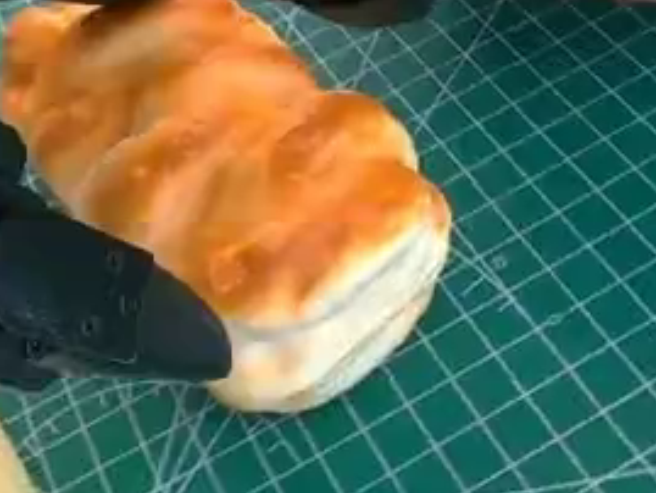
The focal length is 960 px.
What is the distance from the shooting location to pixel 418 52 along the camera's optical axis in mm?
237

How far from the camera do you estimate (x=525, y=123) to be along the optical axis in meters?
0.221

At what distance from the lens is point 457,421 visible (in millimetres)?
186

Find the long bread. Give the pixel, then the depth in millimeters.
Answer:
[230,172], 160 millimeters

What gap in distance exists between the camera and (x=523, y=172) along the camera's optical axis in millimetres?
214

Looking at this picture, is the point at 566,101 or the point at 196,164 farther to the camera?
the point at 566,101

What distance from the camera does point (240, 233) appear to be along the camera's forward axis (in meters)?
0.156

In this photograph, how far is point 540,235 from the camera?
0.205 meters

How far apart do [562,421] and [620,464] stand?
12 millimetres

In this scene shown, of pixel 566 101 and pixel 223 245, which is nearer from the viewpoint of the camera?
pixel 223 245

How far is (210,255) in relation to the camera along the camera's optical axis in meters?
0.155

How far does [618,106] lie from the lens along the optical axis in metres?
0.220

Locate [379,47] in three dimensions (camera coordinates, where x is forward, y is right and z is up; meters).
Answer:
(0.240, 0.013, 0.050)

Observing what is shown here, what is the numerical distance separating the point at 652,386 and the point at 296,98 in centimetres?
8.4

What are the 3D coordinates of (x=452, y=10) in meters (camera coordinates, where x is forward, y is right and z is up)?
(0.243, 0.031, 0.060)

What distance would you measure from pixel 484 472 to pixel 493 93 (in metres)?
0.090
